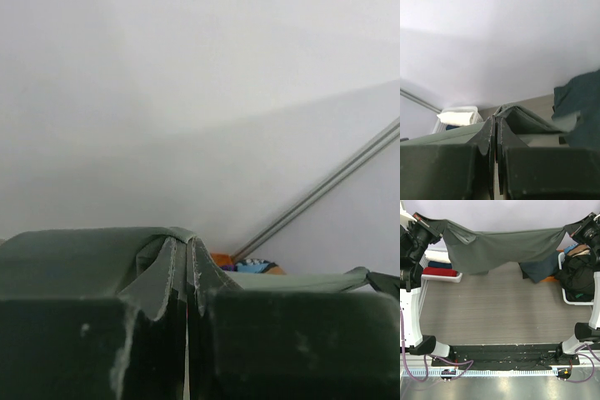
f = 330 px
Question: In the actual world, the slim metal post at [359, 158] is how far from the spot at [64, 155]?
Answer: 0.745 m.

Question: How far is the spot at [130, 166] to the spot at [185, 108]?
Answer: 0.167 m.

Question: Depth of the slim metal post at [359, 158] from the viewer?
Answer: 0.896 m.

